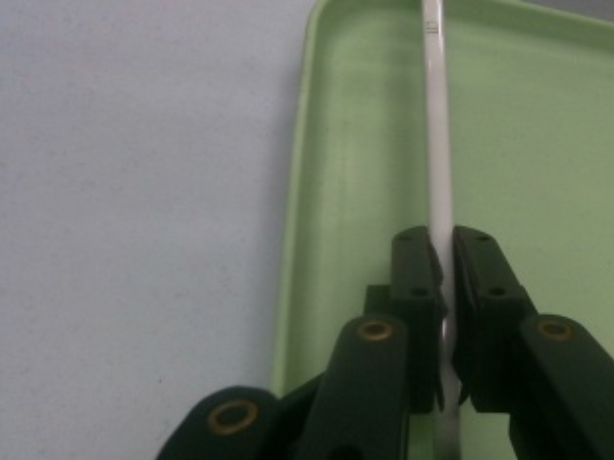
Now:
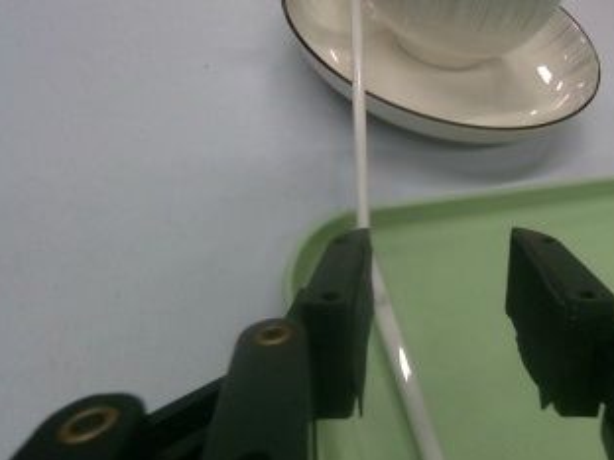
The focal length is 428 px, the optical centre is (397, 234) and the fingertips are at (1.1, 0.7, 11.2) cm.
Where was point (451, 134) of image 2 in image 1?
out of view
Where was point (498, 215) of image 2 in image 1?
[580, 49]
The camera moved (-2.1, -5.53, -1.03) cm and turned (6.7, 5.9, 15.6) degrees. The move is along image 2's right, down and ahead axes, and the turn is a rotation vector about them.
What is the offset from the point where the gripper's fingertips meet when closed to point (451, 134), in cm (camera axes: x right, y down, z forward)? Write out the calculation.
Same point in image 1: out of view, so can't triangulate
Estimated depth ≈ 19.4 cm
Right of the camera = (x - centre x) · depth / focal length = (451 - 397) · 19.4 / 428 = 2.4 cm
Down from the camera = (y - centre y) · depth / focal length = (134 - 234) · 19.4 / 428 = -4.5 cm
Offset = (right, down, depth) - fingertips = (2.4, -4.5, 19.4) - (1.1, 0.7, 11.2) = (1.3, -5.2, 8.2) cm
Is that point where the fingertips would close? no
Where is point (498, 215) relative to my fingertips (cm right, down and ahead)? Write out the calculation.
Same point in image 1: (580, 49)
Lens distortion: small
With the camera's turn undone = (580, 49) rotated by (-6.7, -5.9, -15.6) degrees = (478, 77)
Parallax in y = 77 - 215 = -138 px
Pixels from centre = 77 - 234 = -157 px
Depth = (focal length · move down - pixels from centre · move ahead) / parallax = (428 · (-5.53) - (-157) · (-1.03)) / (-138) = (-2366.84 - 161.71) / (-138) = -2528.55 / (-138) = 18.3 cm
Right of the camera = (x - centre x) · depth / focal length = (498 - 397) · 18.3 / 428 = 4.3 cm
Down from the camera = (y - centre y) · depth / focal length = (215 - 234) · 18.3 / 428 = -0.8 cm
Offset = (right, down, depth) - fingertips = (4.3, -0.8, 18.3) - (1.1, 0.7, 11.2) = (3.2, -1.5, 7.1) cm
Is that point where the fingertips would close? no
